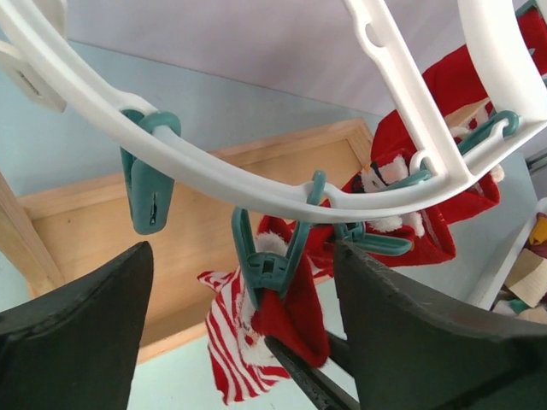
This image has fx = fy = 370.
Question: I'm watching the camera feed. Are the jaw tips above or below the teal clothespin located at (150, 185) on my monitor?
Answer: below

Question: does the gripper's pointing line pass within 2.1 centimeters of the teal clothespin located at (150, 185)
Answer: no

